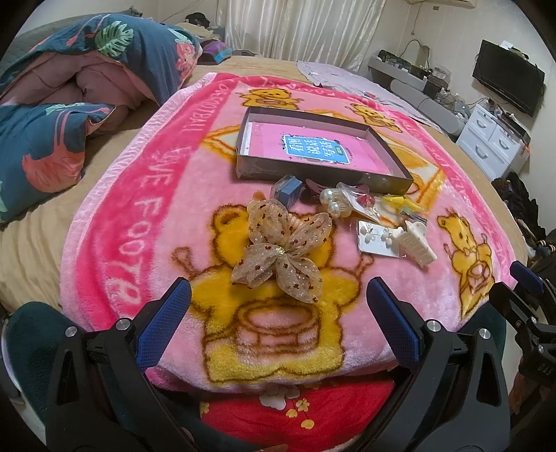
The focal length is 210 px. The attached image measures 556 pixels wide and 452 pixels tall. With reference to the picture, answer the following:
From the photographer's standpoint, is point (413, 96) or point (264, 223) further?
point (413, 96)

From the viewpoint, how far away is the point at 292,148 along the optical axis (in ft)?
1.246

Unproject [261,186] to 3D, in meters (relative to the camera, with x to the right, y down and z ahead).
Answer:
(-0.022, -0.049, 0.299)

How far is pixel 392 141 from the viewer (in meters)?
0.527

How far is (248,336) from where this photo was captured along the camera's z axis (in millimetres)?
180

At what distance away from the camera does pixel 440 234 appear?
11.35 inches

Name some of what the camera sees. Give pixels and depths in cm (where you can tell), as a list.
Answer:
- shallow dark box (396, 181): 31.7 cm
- beige spotted bow (281, 250): 20.3 cm
- pink bear blanket (146, 222): 23.2 cm
- small blue box (286, 189): 25.7 cm
- folded blue floral quilt (52, 104)

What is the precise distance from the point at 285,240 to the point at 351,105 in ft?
2.316

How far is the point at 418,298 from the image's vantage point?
0.220 m

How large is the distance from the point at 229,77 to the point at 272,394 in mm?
895

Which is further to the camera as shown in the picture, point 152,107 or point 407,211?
point 152,107

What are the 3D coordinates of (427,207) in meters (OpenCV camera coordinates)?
(0.294, -0.028, 0.343)

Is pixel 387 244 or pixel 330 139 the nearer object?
pixel 387 244

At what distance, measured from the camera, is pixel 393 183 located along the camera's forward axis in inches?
12.61

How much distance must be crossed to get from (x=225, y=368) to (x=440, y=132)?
1332 mm

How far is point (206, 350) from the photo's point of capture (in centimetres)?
17.1

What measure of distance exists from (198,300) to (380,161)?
1.416 ft

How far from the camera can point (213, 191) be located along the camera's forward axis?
281mm
